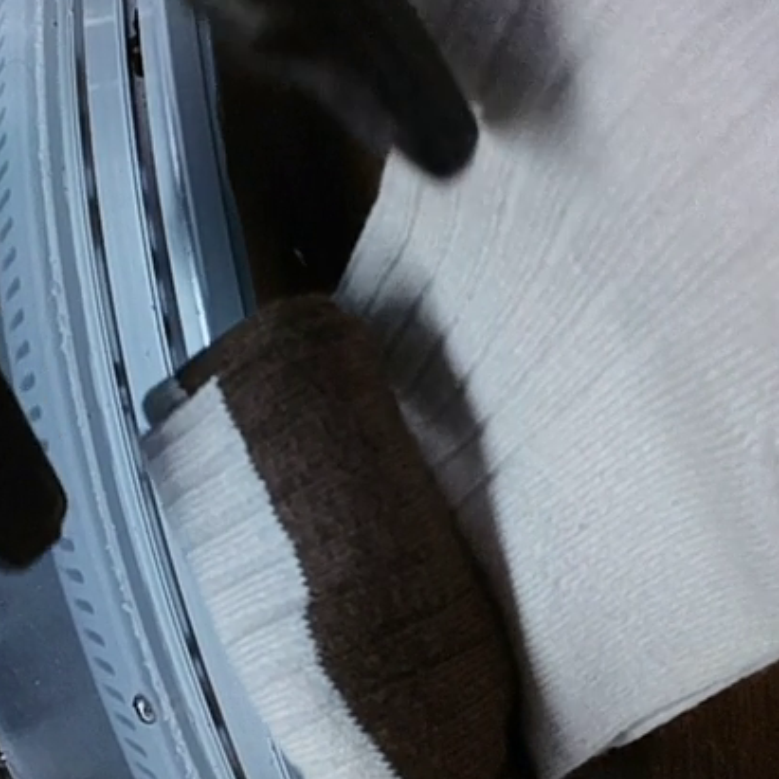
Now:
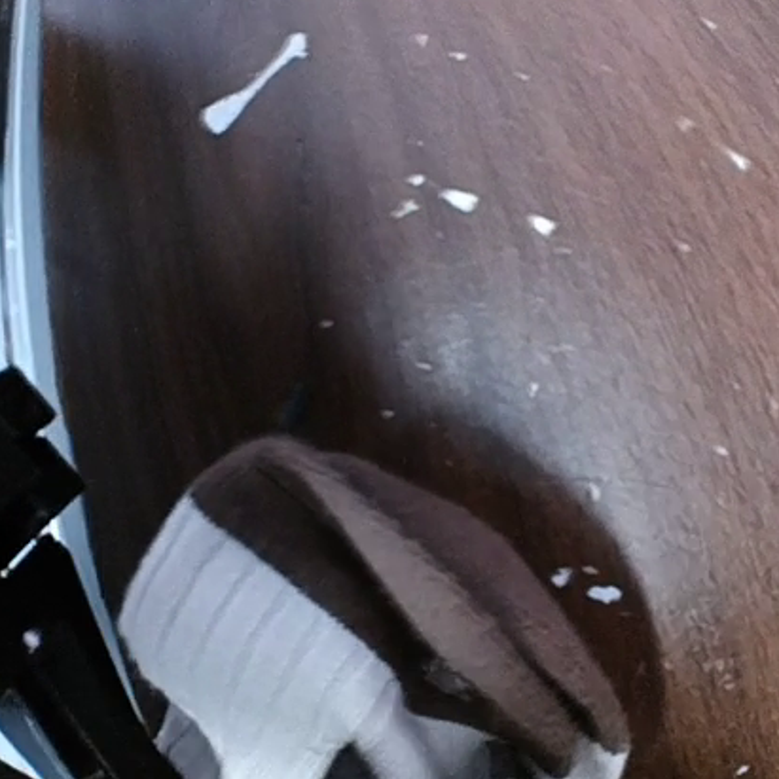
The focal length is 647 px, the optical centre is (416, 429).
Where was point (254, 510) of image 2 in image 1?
moved
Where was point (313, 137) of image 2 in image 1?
out of view
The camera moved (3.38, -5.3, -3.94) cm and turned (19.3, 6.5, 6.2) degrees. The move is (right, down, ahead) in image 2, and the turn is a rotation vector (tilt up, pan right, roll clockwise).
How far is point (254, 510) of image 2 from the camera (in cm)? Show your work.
Same point in image 1: it moved, so can't triangulate
Estimated depth ~ 9.5 cm
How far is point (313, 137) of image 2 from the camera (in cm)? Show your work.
Same point in image 1: out of view, so can't triangulate
Estimated depth ~ 12.2 cm
